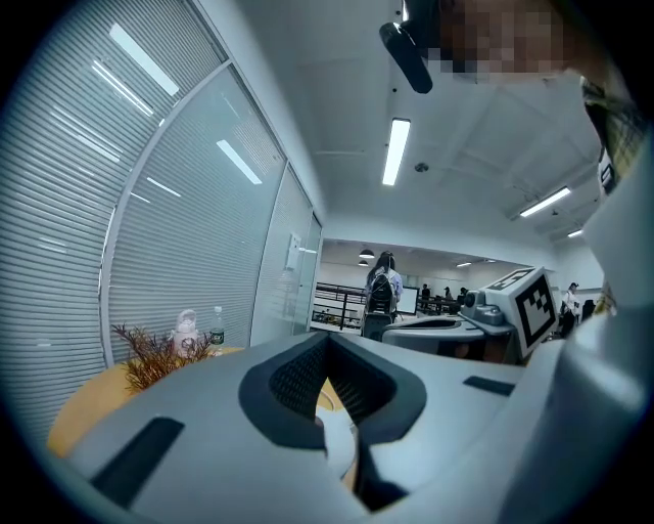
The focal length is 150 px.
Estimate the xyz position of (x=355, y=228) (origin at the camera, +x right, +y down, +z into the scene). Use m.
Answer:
(0.643, -0.725, 3.459)

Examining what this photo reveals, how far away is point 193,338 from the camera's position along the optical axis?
480mm

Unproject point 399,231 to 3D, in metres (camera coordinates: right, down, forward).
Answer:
(1.642, -0.650, 3.296)

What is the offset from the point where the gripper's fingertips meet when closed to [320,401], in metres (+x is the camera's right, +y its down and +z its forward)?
(-0.032, 0.445, 0.319)

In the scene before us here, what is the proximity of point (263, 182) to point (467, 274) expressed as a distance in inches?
258.22

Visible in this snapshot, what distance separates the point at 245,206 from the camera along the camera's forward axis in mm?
1017

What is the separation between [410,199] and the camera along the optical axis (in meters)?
3.361

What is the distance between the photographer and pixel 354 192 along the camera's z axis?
3.595m

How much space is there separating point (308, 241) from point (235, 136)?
1844 mm

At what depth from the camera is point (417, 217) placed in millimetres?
3277

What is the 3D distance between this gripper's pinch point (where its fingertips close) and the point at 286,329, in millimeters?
2196

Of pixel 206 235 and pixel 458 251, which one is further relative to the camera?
pixel 458 251

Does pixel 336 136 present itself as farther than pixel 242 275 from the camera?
Yes

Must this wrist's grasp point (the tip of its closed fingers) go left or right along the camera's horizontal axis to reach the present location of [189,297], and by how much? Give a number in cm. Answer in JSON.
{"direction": "left", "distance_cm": 75.1}

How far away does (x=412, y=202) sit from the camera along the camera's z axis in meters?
3.346

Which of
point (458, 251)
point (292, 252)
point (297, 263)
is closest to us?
point (292, 252)

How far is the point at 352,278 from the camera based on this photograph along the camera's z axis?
16.866 ft

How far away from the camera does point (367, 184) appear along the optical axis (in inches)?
134.39

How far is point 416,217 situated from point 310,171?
265.4 centimetres

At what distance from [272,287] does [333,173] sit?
2879 mm

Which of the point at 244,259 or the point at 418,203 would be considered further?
the point at 418,203

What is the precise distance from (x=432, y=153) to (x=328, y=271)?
14.125 feet

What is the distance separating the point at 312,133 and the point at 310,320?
3.478 meters

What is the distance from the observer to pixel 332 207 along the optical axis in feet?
11.859

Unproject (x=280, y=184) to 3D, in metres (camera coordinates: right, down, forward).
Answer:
(-0.464, -0.754, 1.411)

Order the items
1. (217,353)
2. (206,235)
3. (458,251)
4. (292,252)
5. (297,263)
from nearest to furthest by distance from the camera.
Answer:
(217,353) → (206,235) → (292,252) → (297,263) → (458,251)

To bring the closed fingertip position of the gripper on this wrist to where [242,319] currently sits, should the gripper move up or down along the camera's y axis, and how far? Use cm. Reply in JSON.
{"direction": "down", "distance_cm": 43.7}
